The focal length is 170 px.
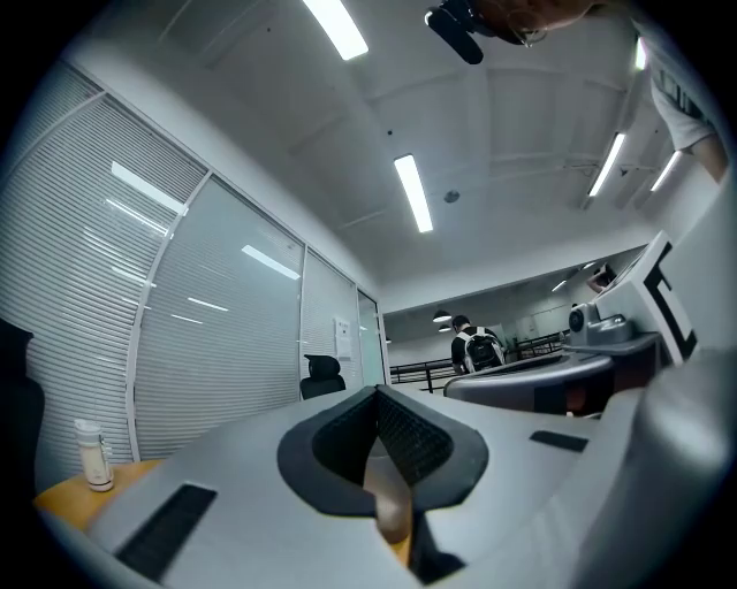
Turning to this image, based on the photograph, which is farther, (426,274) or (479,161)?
(426,274)

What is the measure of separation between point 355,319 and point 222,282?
1713 millimetres

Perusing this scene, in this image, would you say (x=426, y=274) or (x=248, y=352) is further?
(x=426, y=274)

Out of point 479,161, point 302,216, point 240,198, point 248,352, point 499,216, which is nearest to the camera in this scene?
point 248,352

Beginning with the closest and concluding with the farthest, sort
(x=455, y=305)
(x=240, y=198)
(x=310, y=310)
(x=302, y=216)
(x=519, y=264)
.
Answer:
(x=240, y=198)
(x=310, y=310)
(x=302, y=216)
(x=519, y=264)
(x=455, y=305)

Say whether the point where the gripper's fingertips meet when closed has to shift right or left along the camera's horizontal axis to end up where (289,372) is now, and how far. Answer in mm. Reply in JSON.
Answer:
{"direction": "left", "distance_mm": 618}

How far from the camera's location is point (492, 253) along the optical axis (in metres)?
3.05

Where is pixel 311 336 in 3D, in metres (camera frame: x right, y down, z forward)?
(-0.538, 0.358, 1.502)

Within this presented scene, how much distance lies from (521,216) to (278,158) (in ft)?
15.12

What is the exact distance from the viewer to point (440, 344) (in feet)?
18.91

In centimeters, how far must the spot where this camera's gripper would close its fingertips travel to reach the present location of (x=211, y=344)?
109.0

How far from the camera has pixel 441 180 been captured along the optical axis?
240.2 cm

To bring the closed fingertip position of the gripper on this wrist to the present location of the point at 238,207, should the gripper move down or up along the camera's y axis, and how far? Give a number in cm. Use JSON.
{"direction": "up", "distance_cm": 73.8}

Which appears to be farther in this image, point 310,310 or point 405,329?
point 405,329

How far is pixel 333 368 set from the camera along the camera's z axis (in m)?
1.16

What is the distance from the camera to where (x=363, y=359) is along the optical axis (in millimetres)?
2372

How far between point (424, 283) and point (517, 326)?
5434mm

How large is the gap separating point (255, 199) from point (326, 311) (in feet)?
4.13

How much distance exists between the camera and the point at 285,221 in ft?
4.95

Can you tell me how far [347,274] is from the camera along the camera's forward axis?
8.042 feet

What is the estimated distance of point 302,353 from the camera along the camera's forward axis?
1.34 meters

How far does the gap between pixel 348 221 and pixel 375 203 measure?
2.002 feet

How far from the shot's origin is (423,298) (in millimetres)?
3340

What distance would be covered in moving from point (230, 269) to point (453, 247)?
3.73 metres

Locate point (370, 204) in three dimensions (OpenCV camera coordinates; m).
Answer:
(-0.013, -1.582, 2.740)

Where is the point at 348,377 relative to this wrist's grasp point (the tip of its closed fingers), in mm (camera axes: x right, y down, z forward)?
(-265, 869, 1748)

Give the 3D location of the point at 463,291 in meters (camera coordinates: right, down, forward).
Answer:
(1.762, -0.103, 3.080)
